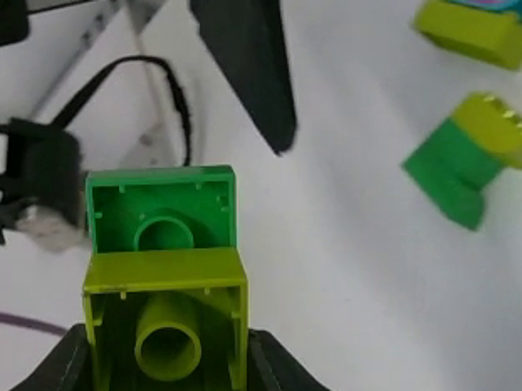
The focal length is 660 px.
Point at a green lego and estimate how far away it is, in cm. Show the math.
Position in the image: (156, 208)
Opposite edges: (88, 212), (234, 206)
Span in pixels = √((234 - 88)² + (212 - 206)²) = 146 px
Actual span ≈ 3.1 cm
Distance = focal length · actual span / span in pixels = 660 · 3.1 / 146 = 14.0 cm
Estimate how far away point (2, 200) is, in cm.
48.6
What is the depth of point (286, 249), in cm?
48.2
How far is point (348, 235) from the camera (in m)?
0.441
